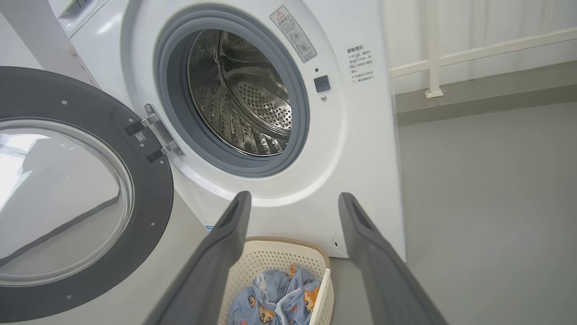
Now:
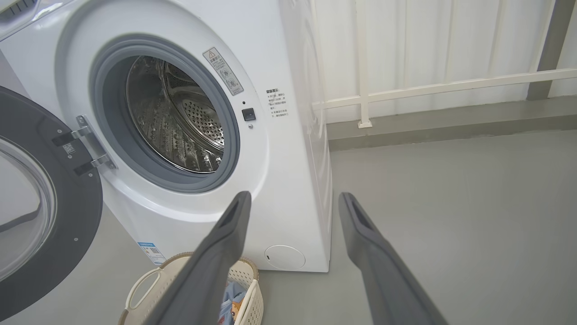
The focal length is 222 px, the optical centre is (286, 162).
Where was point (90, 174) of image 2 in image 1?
[161, 161]
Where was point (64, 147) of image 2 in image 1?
[136, 136]
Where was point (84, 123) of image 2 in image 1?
[152, 111]
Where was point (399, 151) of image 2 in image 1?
[479, 123]
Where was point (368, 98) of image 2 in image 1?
[438, 63]
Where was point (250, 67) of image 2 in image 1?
[328, 23]
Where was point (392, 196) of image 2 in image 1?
[478, 176]
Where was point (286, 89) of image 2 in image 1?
[373, 44]
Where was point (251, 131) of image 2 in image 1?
[324, 103]
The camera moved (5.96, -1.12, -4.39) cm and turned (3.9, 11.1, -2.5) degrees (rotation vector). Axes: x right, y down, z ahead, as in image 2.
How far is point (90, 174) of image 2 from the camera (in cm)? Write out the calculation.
Same point in image 1: (161, 161)
Lens distortion: small
With the camera's turn undone = (161, 161) rotated by (-3.9, -11.1, 2.5) degrees = (96, 170)
Disparity in x = 96 - 90 = 6 px, too small to triangulate
Estimated depth ≈ 49.0 cm
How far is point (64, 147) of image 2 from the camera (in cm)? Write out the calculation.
Same point in image 1: (136, 136)
Lens distortion: too large to triangulate
Estimated depth ≈ 44.2 cm
